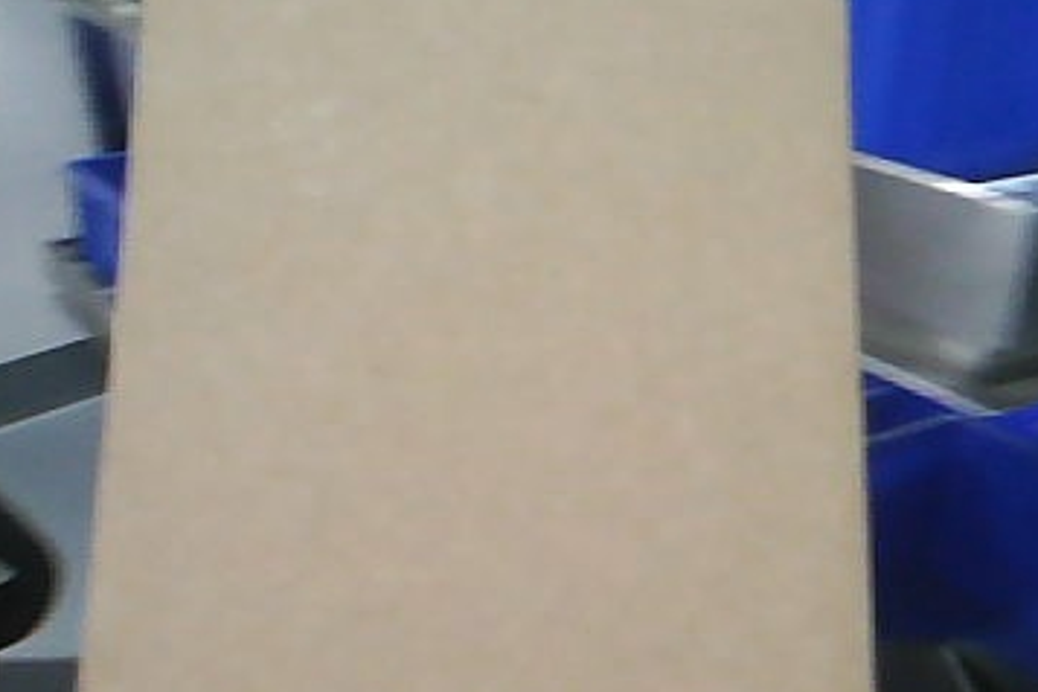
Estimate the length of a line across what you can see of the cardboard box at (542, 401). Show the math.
True size ≈ 4.4 cm
Edges: (111, 401), (859, 401)
Size in the image = 859 - 111 = 748 px
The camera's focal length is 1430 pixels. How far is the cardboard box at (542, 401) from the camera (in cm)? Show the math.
Depth = focal length · true size / size in the image = 1430 · 4.4 / 748 = 8.4 cm
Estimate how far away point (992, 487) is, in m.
1.374
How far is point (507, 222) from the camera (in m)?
0.087
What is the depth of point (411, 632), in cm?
8.2
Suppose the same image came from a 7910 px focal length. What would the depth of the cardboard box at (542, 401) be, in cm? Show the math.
Depth = focal length · true size / size in the image = 7910 · 4.4 / 748 = 46.5 cm
